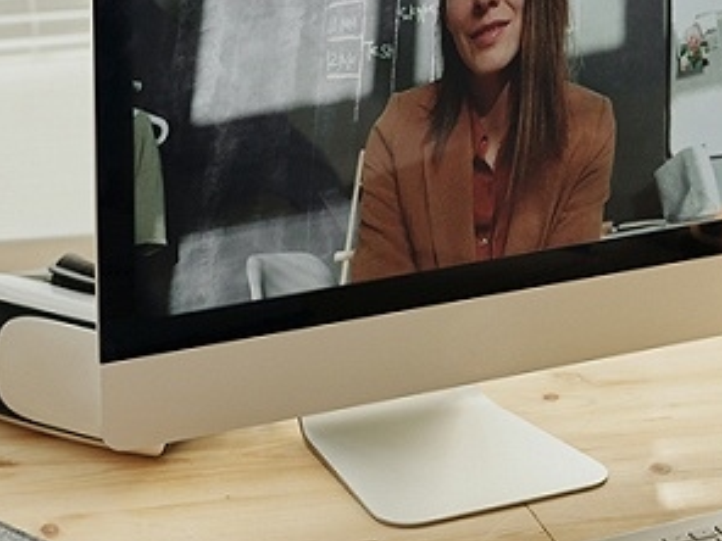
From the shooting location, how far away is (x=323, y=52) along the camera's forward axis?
1.46 m

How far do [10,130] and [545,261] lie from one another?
0.72 metres

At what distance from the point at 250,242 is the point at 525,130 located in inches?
8.1

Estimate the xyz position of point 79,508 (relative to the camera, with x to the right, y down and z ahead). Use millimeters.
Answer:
(-197, 167, 1601)

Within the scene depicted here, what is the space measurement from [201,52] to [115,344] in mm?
193

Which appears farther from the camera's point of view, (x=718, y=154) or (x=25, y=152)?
(x=25, y=152)

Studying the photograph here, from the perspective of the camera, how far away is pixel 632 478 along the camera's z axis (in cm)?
164

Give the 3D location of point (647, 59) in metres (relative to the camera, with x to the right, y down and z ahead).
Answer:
(0.20, -0.15, 1.56)

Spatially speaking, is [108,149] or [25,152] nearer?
[108,149]

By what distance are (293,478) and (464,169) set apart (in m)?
0.28

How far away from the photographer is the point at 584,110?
154 cm

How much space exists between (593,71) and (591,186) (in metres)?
0.08

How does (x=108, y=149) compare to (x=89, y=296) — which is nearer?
(x=108, y=149)

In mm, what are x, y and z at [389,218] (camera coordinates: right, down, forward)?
(19, -35, 1503)

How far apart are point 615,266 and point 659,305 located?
53mm

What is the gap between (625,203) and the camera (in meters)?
1.58

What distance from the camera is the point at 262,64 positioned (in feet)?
4.71

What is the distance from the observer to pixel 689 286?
163 centimetres

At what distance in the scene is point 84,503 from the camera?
1.61m

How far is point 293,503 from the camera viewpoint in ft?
5.26

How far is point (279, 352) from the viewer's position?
1.50 metres

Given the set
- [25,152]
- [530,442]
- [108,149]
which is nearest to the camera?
[108,149]

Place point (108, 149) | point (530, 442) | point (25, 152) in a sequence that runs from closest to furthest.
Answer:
point (108, 149) < point (530, 442) < point (25, 152)
